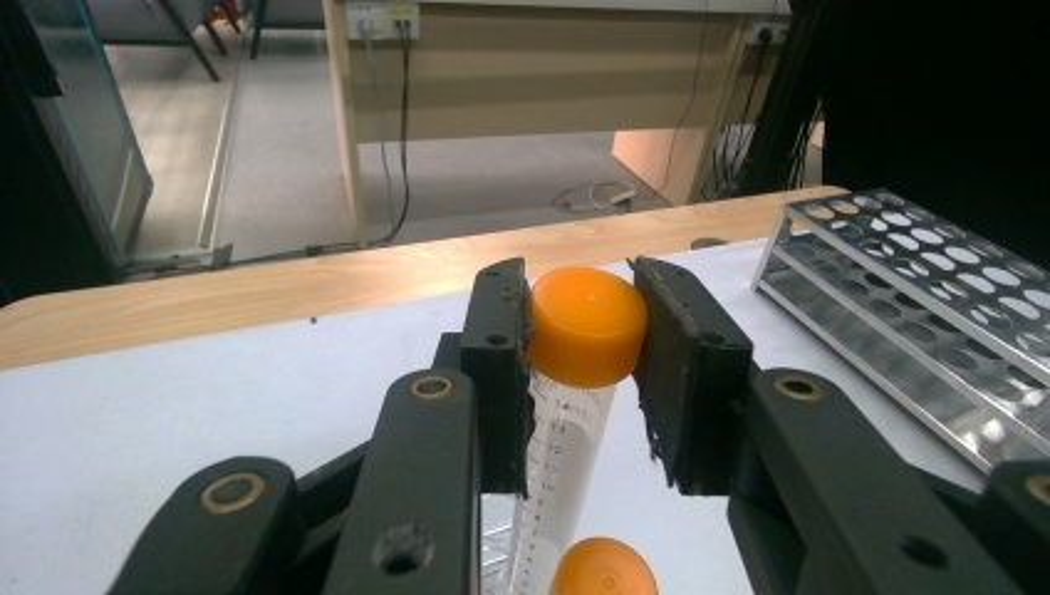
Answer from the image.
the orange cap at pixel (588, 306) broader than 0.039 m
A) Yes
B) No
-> B) No
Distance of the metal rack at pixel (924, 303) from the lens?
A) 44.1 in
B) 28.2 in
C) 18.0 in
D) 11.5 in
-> D) 11.5 in
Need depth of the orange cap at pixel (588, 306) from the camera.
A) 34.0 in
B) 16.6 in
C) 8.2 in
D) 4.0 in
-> D) 4.0 in
